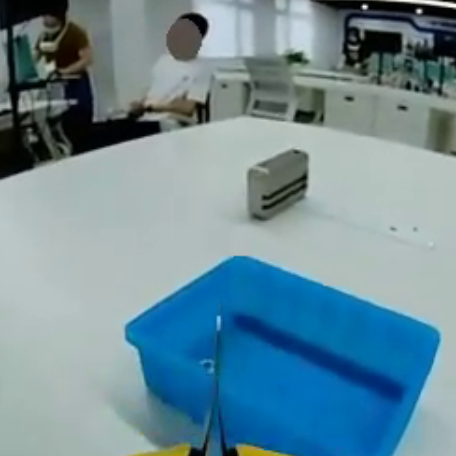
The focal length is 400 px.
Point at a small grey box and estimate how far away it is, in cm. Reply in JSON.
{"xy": [275, 184], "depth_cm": 48.9}
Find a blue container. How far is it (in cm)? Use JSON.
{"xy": [326, 370], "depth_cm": 26.7}
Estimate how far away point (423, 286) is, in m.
0.360
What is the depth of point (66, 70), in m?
2.014
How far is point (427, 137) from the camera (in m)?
2.116
